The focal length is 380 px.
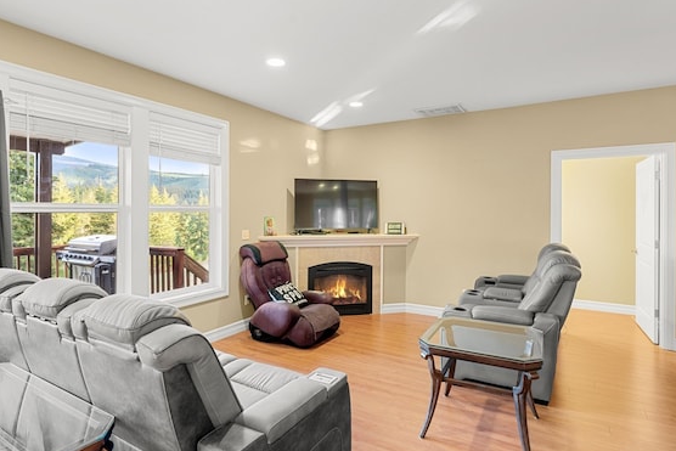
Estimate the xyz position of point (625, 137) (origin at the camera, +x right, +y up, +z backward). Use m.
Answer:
(3.24, 0.99, -4.31)

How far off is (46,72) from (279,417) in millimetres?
3120

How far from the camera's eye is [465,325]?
114 inches

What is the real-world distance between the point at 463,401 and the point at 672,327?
285 centimetres

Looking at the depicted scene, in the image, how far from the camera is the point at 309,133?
586 centimetres

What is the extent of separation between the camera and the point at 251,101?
4566mm

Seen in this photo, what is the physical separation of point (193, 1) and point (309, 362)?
3079mm

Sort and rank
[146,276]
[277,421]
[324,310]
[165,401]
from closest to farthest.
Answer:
1. [165,401]
2. [277,421]
3. [146,276]
4. [324,310]

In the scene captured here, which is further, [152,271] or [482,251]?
[482,251]

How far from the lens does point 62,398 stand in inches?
58.9

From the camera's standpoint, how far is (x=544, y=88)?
162 inches

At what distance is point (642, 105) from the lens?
4.20 m

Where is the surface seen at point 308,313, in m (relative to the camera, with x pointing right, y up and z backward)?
(-0.33, -0.95, -4.14)

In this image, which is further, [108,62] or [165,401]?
[108,62]

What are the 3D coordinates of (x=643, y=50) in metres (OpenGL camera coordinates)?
(2.54, 1.46, -3.16)

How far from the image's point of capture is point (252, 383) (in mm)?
2023

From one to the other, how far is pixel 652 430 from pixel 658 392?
0.76 meters

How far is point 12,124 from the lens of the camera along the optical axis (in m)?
2.70

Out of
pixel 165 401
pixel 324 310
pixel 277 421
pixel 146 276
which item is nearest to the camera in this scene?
pixel 165 401

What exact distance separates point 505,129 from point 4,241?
17.1 ft

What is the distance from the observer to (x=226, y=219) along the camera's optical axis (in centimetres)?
442

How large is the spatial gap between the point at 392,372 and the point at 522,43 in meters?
2.97

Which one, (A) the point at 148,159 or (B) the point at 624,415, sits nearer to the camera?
(B) the point at 624,415
